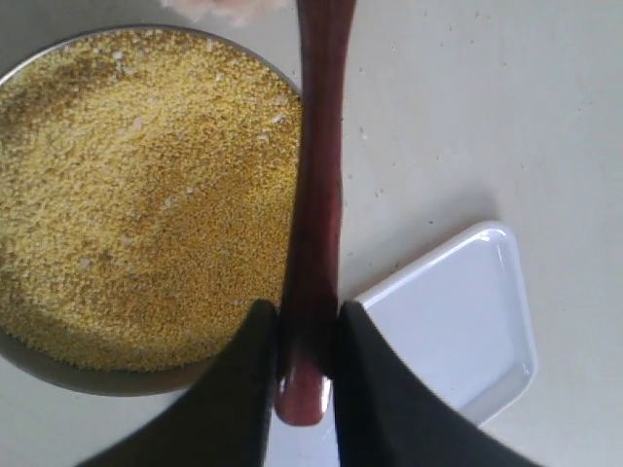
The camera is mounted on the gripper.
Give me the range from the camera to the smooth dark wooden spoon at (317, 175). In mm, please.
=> ~109 mm
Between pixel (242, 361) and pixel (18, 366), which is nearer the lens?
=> pixel (242, 361)
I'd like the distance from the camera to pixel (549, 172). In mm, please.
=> ~365 mm
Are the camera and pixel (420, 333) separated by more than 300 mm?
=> yes
